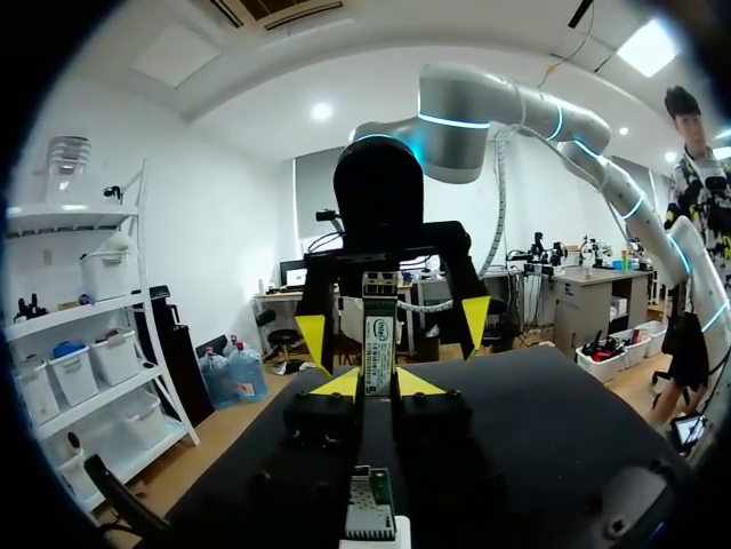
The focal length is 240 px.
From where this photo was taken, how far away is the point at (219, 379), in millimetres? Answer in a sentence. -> In this image, the depth of the point at (219, 379) is roughly 1446 mm.
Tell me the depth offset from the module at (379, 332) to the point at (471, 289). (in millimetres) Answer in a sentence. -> From the viewpoint, the point at (471, 289) is farther than the module at (379, 332) by approximately 51 mm.
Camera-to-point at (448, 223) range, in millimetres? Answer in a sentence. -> The point at (448, 223) has a depth from the camera of 185 mm.
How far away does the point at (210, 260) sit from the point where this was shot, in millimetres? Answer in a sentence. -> The point at (210, 260) lies at roughly 1914 mm from the camera.
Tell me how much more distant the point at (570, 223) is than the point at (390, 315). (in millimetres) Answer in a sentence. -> How much farther the point at (570, 223) is than the point at (390, 315) from the camera: 2241 mm.
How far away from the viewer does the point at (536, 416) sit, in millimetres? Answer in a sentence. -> From the lens, the point at (536, 416) is about 282 mm away.
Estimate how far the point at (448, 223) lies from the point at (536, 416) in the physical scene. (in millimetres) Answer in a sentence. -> Going straight from the point at (536, 416) to the point at (448, 223) covers 352 mm.
